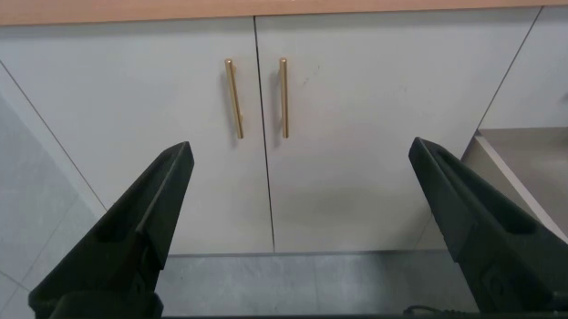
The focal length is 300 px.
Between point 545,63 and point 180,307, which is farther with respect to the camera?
point 180,307

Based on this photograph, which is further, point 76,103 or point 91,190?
point 91,190

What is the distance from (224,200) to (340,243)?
0.348 m

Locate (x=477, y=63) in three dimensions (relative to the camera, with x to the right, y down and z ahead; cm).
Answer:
(28.0, -14.0, 43.2)

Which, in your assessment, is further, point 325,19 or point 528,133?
point 528,133

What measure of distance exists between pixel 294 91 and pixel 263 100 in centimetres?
5.3

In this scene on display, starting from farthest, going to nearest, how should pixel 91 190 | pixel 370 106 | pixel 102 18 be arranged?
pixel 91 190
pixel 370 106
pixel 102 18

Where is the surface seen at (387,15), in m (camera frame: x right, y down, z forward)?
(0.136, -0.191, 0.395)

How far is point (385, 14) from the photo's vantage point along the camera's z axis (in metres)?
0.394

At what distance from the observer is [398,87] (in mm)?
468

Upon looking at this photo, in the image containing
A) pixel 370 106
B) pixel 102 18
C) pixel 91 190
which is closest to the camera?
pixel 102 18

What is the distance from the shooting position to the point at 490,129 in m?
0.522

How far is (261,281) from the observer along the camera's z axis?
0.819 metres

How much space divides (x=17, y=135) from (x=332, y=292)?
0.777 meters

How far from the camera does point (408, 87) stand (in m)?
0.467

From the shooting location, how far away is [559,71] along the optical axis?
0.449 m

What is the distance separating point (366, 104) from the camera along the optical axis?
19.36 inches

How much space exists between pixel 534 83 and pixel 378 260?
587 millimetres

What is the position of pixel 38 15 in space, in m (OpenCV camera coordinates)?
(-0.318, -0.188, 0.379)

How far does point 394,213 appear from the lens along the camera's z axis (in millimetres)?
691

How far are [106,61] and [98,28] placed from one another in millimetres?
49

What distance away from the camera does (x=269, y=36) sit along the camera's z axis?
0.415 metres

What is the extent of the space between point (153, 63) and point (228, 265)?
604 mm
